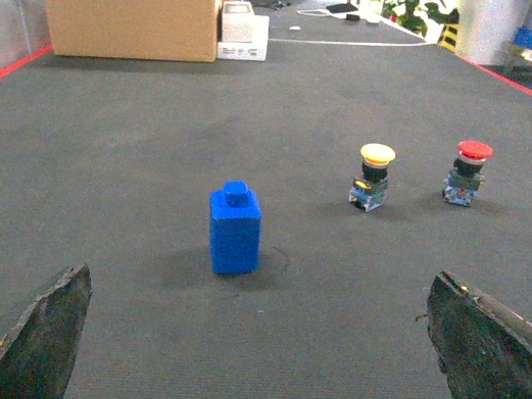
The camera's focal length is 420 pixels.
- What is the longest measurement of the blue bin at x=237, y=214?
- Physically, the blue bin at x=237, y=214 is about 0.095 m in length.
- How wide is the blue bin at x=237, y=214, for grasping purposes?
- From the image, the width of the blue bin at x=237, y=214 is estimated at 0.048 m.
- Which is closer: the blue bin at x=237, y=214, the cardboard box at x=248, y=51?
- Of the blue bin at x=237, y=214 and the cardboard box at x=248, y=51, the lower depth value goes to the blue bin.
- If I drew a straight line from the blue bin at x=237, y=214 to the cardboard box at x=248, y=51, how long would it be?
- The actual distance between the blue bin at x=237, y=214 and the cardboard box at x=248, y=51 is close to 0.889 m.
